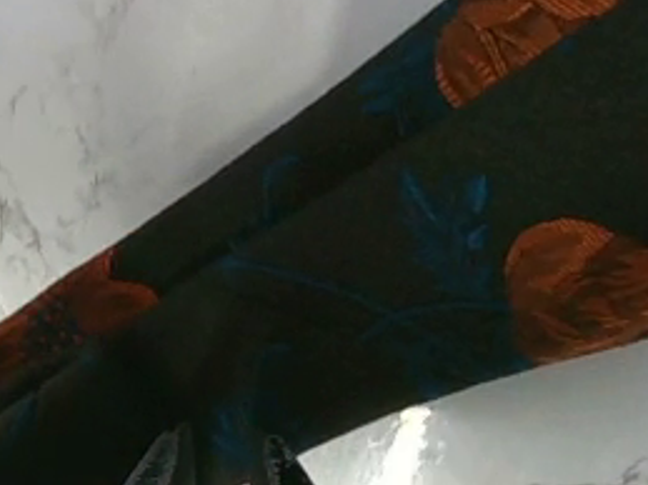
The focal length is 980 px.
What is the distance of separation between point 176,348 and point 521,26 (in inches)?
2.70

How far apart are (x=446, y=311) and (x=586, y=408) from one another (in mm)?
25

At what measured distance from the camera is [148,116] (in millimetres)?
157

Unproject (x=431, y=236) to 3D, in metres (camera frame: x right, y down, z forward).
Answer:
(0.013, -0.001, 0.120)

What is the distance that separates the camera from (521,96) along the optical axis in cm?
10.9

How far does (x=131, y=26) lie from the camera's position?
15.2 centimetres

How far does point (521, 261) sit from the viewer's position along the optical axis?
0.375 ft

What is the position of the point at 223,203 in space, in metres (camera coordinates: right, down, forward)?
(-0.014, -0.005, 0.139)

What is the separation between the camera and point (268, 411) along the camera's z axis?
0.145 meters

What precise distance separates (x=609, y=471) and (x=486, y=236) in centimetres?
4.1

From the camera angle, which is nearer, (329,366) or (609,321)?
(609,321)

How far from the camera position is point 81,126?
0.167 meters

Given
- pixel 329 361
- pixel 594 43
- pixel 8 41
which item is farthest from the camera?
pixel 8 41

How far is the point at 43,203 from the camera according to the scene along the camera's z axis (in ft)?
0.594

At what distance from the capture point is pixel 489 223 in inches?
4.53

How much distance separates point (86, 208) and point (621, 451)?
0.099 metres

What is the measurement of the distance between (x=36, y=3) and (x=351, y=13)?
0.061 metres

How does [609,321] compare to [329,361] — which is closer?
[609,321]

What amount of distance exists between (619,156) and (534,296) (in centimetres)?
1.9

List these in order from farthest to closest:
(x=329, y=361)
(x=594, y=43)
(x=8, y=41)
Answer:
(x=8, y=41) > (x=329, y=361) > (x=594, y=43)

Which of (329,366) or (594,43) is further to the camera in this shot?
(329,366)

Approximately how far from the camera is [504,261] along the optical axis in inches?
4.55

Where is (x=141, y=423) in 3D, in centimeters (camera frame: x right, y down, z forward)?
(-2.8, 2.8, 14.6)
